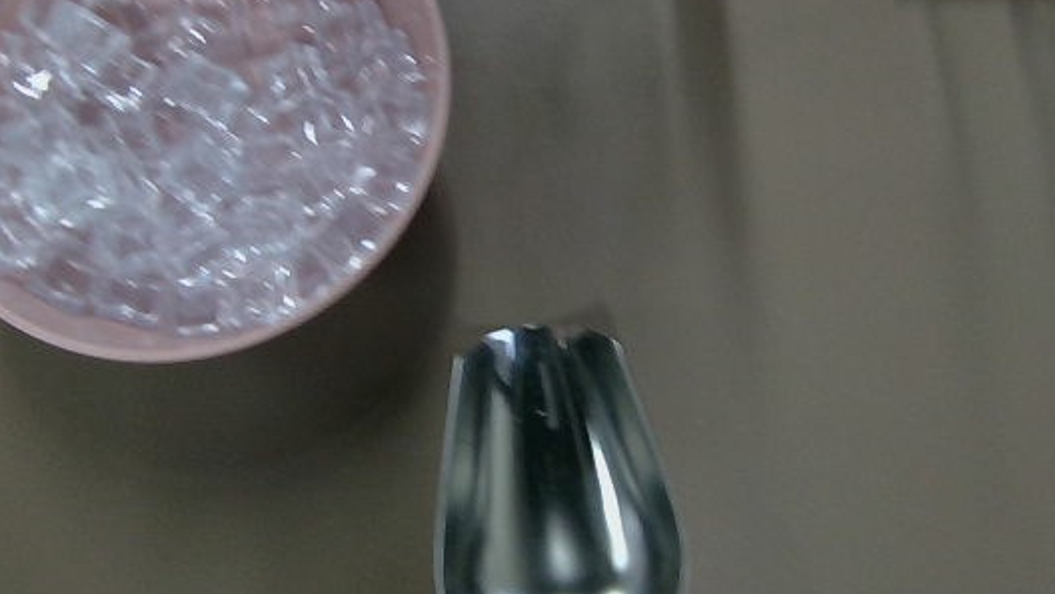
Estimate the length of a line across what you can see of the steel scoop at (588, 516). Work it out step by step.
Physical span: about 10.0 cm
Opposite edges: (438, 516), (674, 516)
Span in pixels = 674 - 438 = 236 px
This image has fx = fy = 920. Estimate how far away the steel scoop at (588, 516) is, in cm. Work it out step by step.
Depth = focal length * physical span / span in pixels = 920 * 10.0 / 236 = 39.0 cm
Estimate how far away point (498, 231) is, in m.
0.43
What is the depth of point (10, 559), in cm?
39.6
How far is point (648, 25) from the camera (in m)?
0.45
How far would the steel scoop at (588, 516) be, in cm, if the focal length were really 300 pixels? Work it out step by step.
Depth = focal length * physical span / span in pixels = 300 * 10.0 / 236 = 12.7 cm
